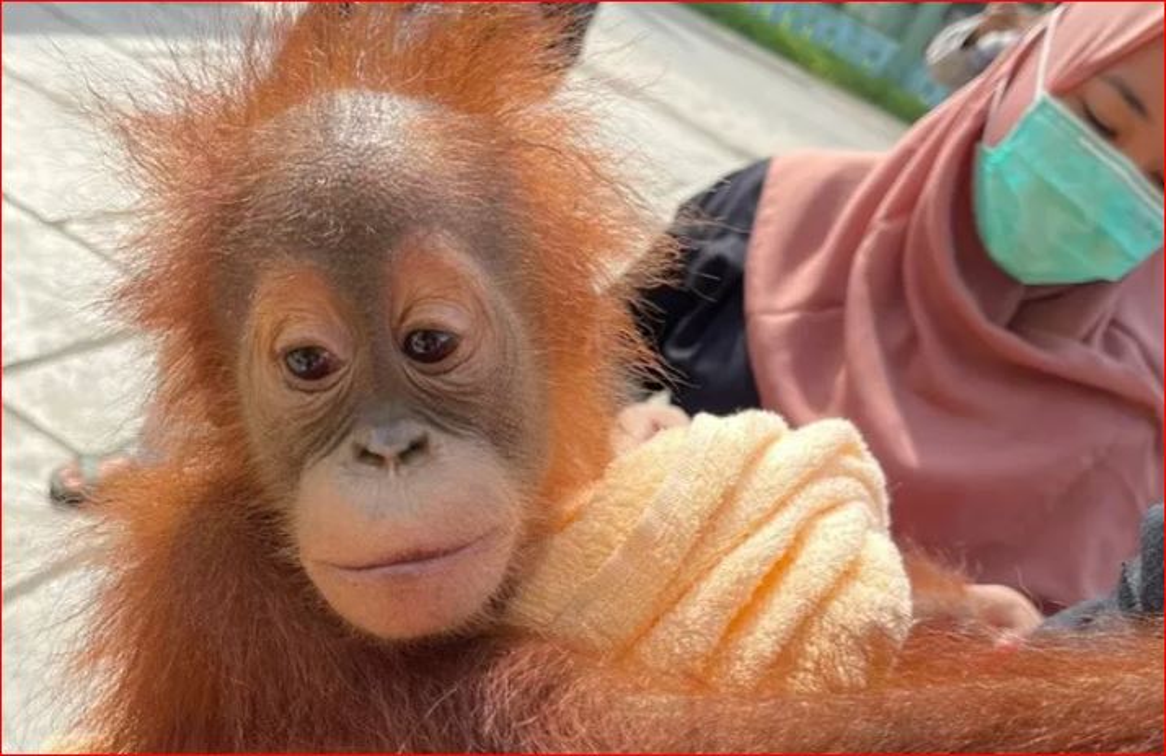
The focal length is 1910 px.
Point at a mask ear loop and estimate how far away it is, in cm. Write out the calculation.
Position in the image: (1041, 61)
Endpoints: (990, 116), (1064, 7)
Apparent size = sqrt((1064 - 990)^2 + (116 - 7)^2) = 132 px
Actual size: about 7.8 cm
Distance from the camera = focal length * actual size / apparent size = 1910 * 7.8 / 132 = 112.9 cm
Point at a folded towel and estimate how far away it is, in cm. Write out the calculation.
Position in the image: (729, 561)
Endpoints: (524, 577), (899, 554)
Apparent size = sqrt((899 - 524)^2 + (577 - 554)^2) = 376 px
Actual size: about 15.4 cm
Distance from the camera = focal length * actual size / apparent size = 1910 * 15.4 / 376 = 78.2 cm
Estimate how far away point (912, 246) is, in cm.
112.1
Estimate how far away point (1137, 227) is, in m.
1.058
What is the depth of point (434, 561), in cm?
74.9
